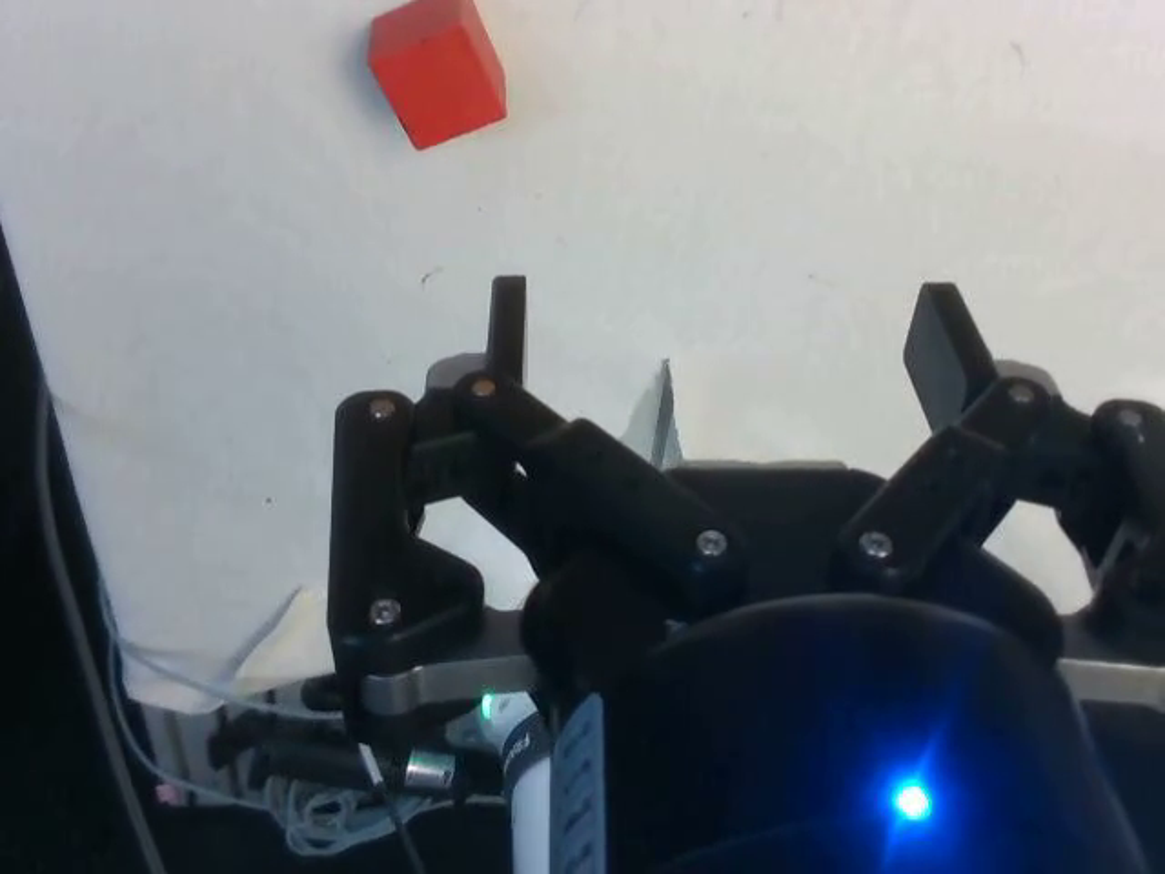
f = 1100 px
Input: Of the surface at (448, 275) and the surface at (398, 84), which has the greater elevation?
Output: The surface at (398, 84).
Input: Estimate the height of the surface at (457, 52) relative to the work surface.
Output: 54 mm.
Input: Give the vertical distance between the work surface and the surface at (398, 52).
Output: 53 mm.
